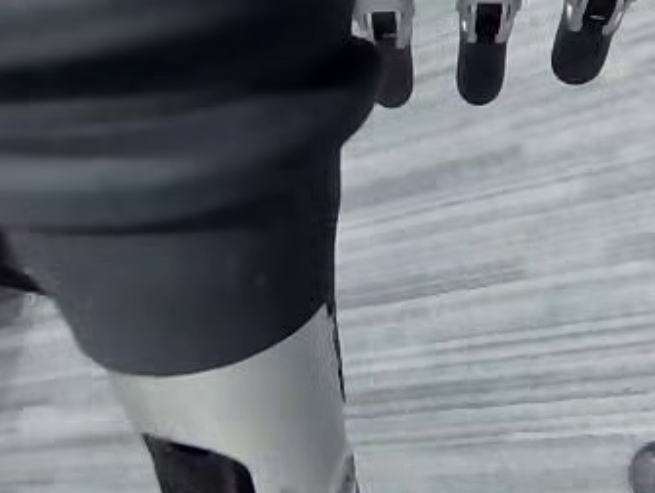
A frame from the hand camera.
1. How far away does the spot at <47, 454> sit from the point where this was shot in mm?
921 millimeters.
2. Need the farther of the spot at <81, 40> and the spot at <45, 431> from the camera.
The spot at <45, 431>.
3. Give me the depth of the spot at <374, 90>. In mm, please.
69 millimeters.
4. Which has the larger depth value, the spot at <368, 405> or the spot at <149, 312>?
The spot at <368, 405>.
